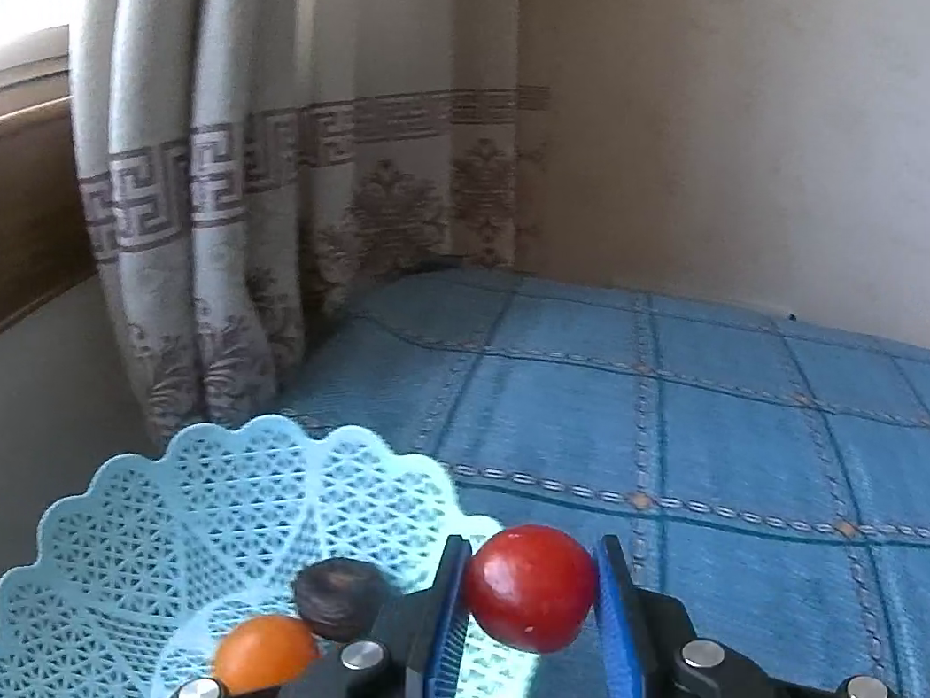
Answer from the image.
Question: When you look at this photo, can you tell me which of the two, the red tomato at [531, 585] or the pale blue lattice basket, is positioned farther away from the camera that took it?
Answer: the pale blue lattice basket

Question: Estimate how far from the lens the blue bedspread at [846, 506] is. Give it in centimeters.
Answer: approximately 28.8 cm

Question: How far should the jaws open to grab the red tomato at [531, 585]? Give it in centimeters.
Answer: approximately 2.6 cm

